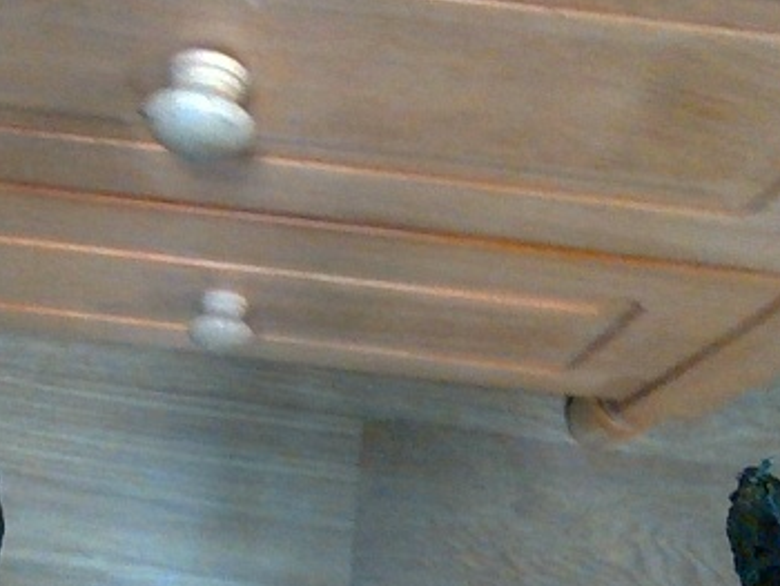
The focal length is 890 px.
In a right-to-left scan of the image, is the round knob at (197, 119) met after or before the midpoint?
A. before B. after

B. after

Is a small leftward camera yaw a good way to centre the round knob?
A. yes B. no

A. yes

